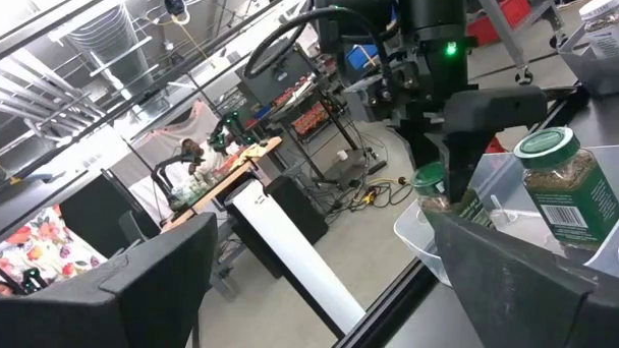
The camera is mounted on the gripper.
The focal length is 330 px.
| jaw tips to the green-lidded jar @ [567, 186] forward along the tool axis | 15.0 centimetres. |
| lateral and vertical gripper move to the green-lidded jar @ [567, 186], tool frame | Right by 21.0 centimetres, down by 5.0 centimetres. |
